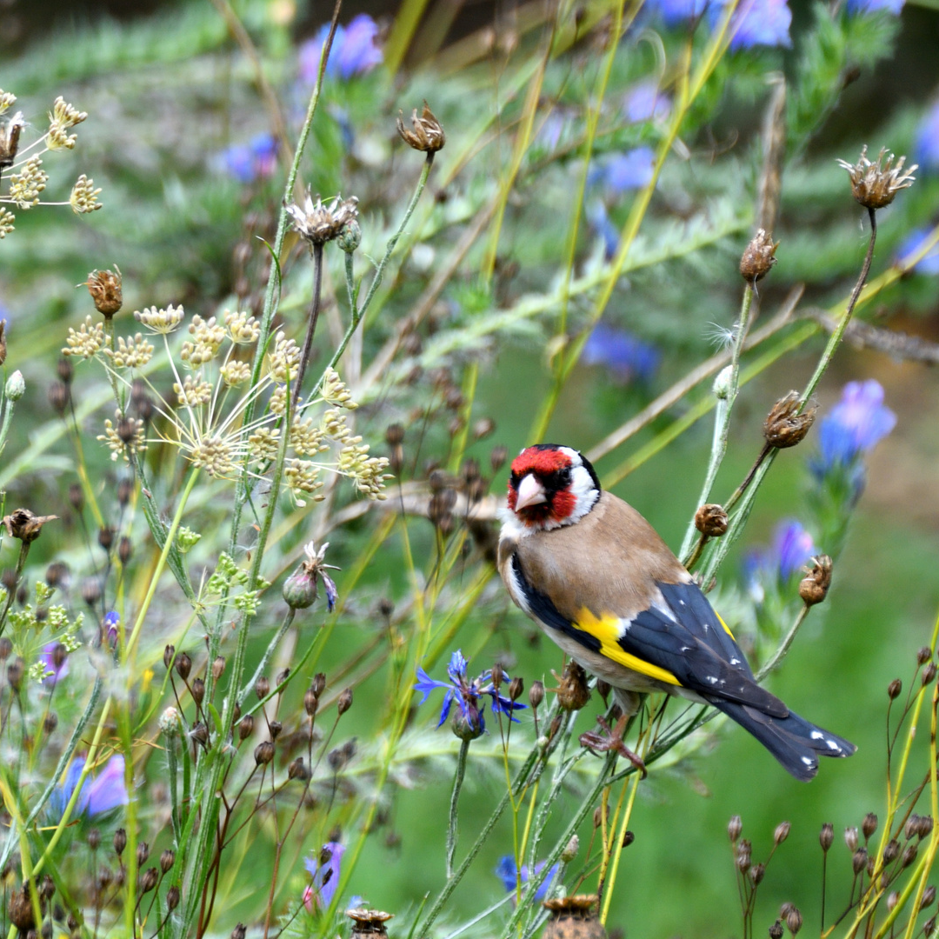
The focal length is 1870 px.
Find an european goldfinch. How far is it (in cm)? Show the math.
Position in the image: (630, 607)
Edges: (509, 486), (808, 779)
Size in pixels = sqrt((808 - 509)^2 + (779 - 486)^2) = 419 px
True size ≈ 13.0 cm
Depth = focal length * true size / size in pixels = 1870 * 13.0 / 419 = 58.0 cm
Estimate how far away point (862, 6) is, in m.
0.66
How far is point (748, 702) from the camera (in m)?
0.53
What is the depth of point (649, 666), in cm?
54.8
